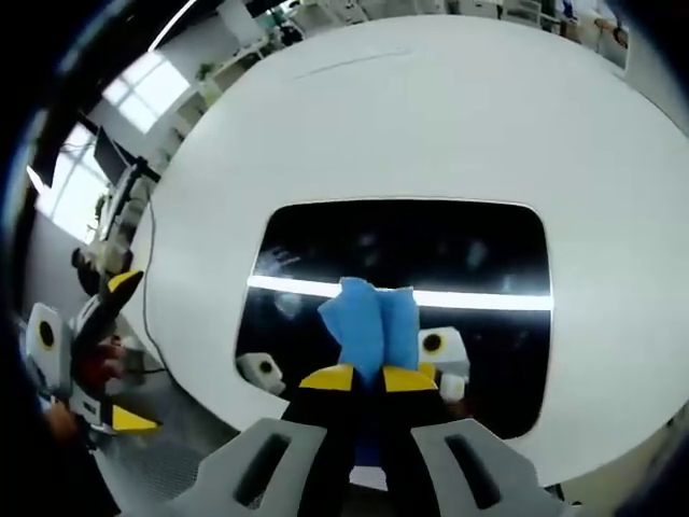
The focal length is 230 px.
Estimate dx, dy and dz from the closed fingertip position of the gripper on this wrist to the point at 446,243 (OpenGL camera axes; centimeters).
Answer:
(4.7, 6.8, -1.2)

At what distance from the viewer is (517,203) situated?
134 millimetres

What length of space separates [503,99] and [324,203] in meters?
0.246

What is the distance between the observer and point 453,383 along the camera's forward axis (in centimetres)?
11.0

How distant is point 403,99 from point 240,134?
0.290 meters

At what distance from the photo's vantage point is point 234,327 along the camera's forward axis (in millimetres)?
178

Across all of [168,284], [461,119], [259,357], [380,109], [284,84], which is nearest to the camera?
[259,357]

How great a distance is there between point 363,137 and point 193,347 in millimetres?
290

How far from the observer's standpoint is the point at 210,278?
0.211 m

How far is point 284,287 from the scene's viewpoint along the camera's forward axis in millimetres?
169

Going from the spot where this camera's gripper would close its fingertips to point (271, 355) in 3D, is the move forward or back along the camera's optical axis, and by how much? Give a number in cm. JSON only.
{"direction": "forward", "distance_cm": 2.5}

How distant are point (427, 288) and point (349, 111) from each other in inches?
9.13

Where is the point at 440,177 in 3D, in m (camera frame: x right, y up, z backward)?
(0.067, 0.069, -0.163)

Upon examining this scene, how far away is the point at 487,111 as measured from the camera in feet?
0.566

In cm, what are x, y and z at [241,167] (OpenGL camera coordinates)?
(-16.1, 13.5, -26.8)

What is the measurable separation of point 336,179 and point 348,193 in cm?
2.3

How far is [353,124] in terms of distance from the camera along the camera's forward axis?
22.0 centimetres

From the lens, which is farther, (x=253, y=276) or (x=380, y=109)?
(x=380, y=109)

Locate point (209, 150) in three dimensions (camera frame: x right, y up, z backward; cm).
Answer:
(-31.2, 24.0, -36.1)

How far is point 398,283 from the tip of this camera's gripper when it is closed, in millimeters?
47

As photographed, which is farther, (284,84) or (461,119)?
(284,84)

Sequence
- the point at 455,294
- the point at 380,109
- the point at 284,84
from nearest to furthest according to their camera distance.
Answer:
the point at 455,294, the point at 380,109, the point at 284,84

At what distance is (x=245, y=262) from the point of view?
19.8 centimetres

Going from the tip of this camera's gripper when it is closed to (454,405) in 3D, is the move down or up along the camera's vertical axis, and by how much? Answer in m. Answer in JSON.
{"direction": "down", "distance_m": 0.028}

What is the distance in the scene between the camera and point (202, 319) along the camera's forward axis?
196 millimetres

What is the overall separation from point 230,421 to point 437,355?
7.43 inches

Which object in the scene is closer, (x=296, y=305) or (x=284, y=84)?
(x=296, y=305)
